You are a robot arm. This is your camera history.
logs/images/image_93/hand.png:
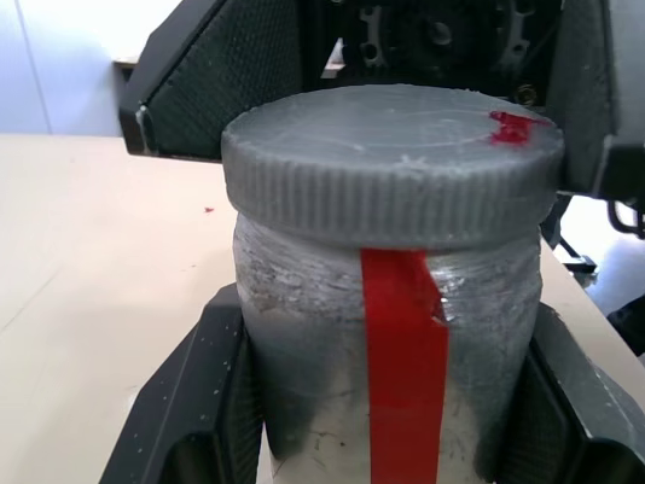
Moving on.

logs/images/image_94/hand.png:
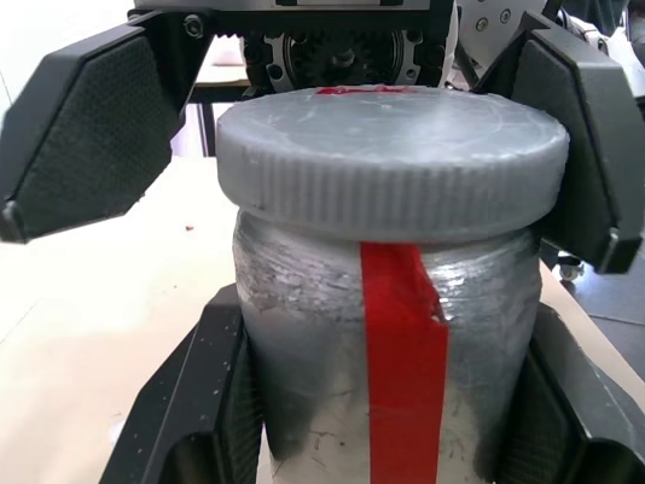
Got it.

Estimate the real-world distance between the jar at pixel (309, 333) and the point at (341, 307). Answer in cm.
roughly 0.6 centimetres
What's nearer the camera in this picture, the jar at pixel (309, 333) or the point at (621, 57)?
the jar at pixel (309, 333)
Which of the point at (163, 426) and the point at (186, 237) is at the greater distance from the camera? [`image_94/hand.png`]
the point at (186, 237)
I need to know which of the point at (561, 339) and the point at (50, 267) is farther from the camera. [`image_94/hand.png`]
the point at (50, 267)
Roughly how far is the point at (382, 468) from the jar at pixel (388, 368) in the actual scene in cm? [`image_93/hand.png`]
roughly 1.8 centimetres
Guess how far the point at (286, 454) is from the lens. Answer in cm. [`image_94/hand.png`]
roughly 7.4 centimetres
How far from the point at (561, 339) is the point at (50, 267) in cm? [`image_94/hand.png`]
roughly 41.0 centimetres
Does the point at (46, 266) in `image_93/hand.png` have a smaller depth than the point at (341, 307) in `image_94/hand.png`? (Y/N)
N
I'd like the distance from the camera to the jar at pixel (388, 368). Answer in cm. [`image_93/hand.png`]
roughly 6.0 centimetres
